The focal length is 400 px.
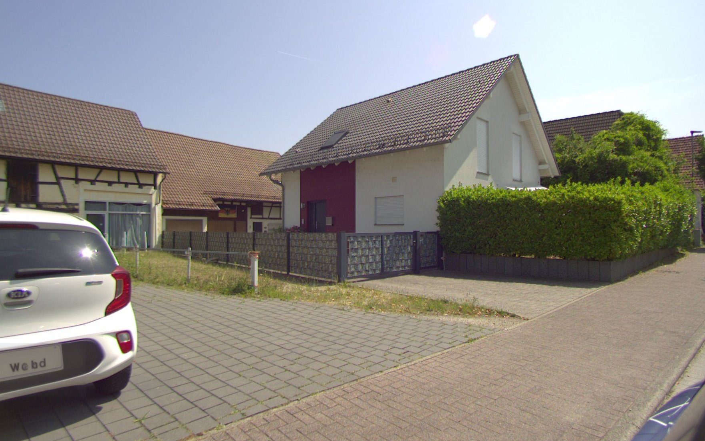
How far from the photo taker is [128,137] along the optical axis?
23184 millimetres

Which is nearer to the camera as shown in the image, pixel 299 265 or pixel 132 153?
pixel 299 265

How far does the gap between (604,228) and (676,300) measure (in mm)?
2850

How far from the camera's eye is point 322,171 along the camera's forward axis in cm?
1841

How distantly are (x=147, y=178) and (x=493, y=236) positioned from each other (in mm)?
18994

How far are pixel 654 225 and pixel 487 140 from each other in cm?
643

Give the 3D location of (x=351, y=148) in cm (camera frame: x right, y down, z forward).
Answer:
(-5, -290, 1667)

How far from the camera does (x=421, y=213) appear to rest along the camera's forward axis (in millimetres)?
14715

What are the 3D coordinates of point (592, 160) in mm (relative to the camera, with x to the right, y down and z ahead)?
(12970, -3134, 21730)

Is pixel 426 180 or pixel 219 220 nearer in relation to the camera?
pixel 426 180

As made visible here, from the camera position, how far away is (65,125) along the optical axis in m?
20.8

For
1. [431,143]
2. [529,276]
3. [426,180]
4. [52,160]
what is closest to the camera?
[529,276]

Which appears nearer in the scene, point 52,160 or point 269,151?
point 52,160

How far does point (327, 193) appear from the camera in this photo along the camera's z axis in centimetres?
1820

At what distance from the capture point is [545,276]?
11.5 m

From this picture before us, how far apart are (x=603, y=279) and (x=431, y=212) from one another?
562cm

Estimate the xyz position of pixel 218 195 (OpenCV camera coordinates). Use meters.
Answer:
(-9.28, -1.65, 27.24)

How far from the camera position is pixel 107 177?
20.7m

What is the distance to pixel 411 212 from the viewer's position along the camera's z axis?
15.0 m

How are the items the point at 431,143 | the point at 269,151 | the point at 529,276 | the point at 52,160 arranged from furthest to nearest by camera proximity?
the point at 269,151 → the point at 52,160 → the point at 431,143 → the point at 529,276

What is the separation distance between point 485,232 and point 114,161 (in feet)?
61.9

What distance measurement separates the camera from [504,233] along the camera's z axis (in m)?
12.3

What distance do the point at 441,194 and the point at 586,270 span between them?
4.94 m
